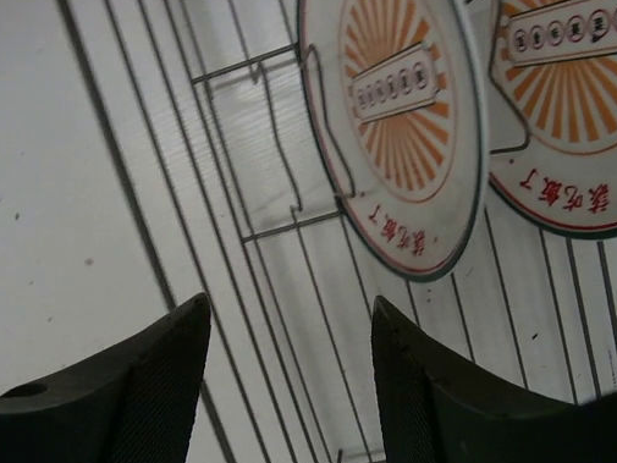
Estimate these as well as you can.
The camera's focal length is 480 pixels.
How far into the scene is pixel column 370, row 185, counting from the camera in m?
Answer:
0.291 m.
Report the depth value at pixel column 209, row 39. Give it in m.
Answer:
0.332 m.
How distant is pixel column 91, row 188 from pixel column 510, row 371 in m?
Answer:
0.343 m.
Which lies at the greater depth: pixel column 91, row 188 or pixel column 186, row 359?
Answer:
Pixel column 91, row 188.
